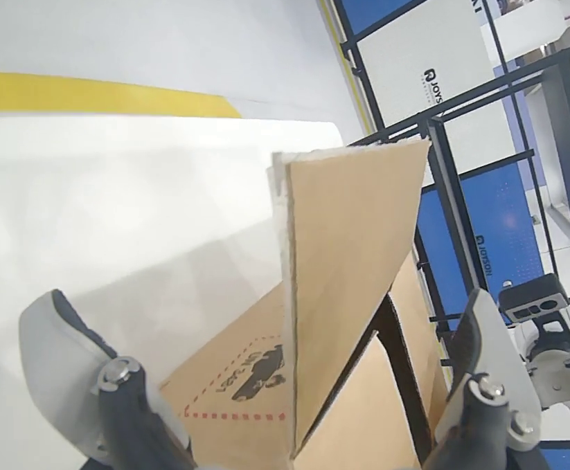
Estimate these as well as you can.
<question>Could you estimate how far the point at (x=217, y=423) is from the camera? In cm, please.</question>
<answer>17.1 centimeters</answer>
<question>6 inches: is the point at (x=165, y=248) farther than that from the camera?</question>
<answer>yes</answer>
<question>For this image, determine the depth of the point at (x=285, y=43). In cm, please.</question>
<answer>212.8 centimeters</answer>
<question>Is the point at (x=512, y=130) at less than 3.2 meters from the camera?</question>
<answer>yes</answer>
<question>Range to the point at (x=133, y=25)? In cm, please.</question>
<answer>120.0 centimeters</answer>
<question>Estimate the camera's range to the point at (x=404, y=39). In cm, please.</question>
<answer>273.6 centimeters</answer>
